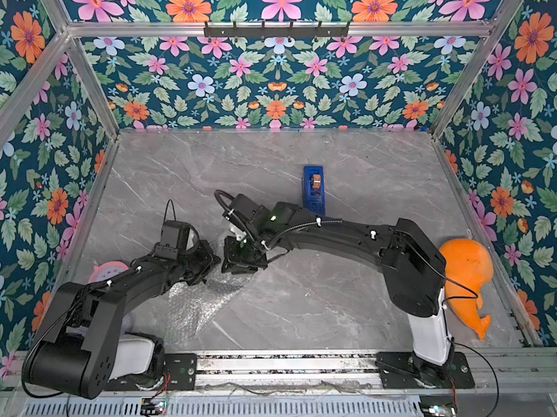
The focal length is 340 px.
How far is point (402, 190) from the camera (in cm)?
107.4
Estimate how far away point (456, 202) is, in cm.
104.3
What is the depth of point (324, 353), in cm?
78.1
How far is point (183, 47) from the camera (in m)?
1.009
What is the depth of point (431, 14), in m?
0.935
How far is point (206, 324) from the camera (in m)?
0.797
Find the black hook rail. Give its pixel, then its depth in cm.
(263, 31), 93.6 cm
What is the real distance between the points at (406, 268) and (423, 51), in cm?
78.5
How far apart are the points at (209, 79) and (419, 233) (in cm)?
80.6
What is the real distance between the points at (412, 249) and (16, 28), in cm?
95.8
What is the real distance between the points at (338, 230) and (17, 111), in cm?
72.7
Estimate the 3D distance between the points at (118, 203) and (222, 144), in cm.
38.7
